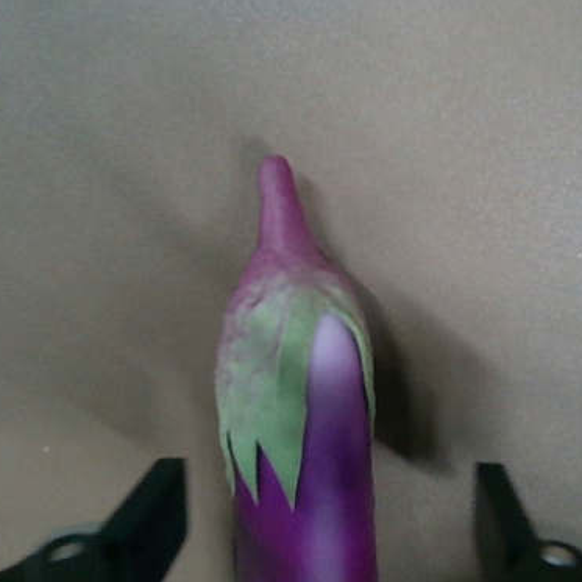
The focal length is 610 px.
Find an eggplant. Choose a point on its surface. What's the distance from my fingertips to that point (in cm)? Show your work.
Where the fingertips would meet: at (330, 506), depth ≈ 16.4 cm
Eggplant: at (295, 365), depth ≈ 12.7 cm
Forward = object depth − fingertip depth = 12.7 − 16.4 = -3.7 cm
Right of the fingertips ≈ -0.5 cm
Down from the fingertips ≈ -4.4 cm
Total distance = √(forward² + right² + down²) = √((-3.7)² + (-0.5)² + (-4.4)²) = 5.8 cm
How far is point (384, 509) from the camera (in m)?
0.17
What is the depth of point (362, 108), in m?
0.15
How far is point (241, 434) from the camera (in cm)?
13.2
